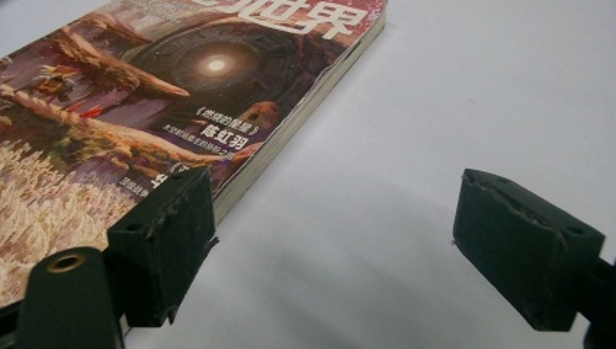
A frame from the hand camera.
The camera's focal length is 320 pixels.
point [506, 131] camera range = 16.1 cm
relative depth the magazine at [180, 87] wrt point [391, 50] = -3.1 cm
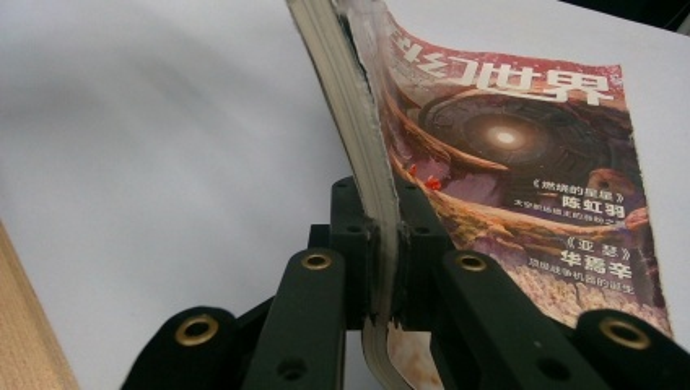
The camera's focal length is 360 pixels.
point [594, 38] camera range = 31.5 cm
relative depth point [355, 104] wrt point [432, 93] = -15.9 cm
